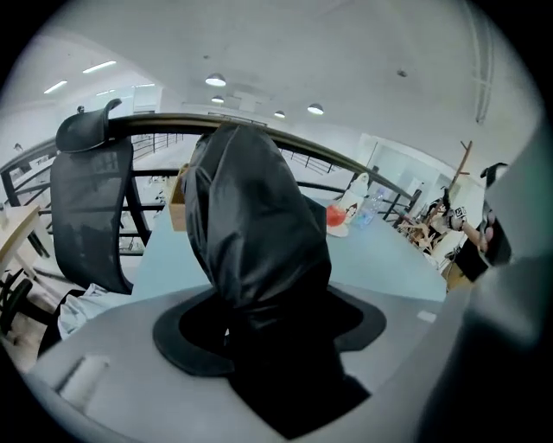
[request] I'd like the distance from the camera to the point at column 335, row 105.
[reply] 3.51 meters.
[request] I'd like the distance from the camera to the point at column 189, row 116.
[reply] 0.36 meters.
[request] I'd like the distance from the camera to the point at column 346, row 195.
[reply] 0.50 meters.
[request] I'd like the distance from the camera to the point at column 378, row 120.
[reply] 2.57 meters.
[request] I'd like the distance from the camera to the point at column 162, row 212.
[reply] 0.30 meters.
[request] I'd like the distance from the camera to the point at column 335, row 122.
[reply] 3.80 meters.
